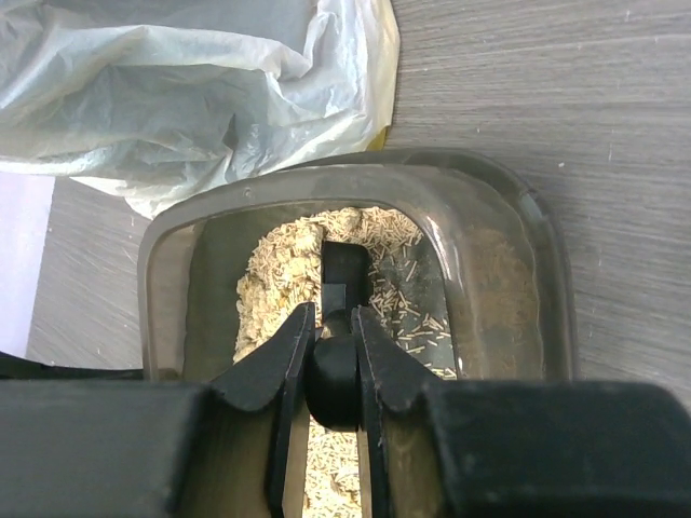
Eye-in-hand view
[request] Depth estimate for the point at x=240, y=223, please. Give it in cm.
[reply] 31.0
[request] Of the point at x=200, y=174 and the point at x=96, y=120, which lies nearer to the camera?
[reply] point at x=96, y=120
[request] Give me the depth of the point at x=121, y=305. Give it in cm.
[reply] 48.9
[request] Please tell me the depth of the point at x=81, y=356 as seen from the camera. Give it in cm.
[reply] 53.9
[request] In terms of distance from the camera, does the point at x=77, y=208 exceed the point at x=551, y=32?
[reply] yep
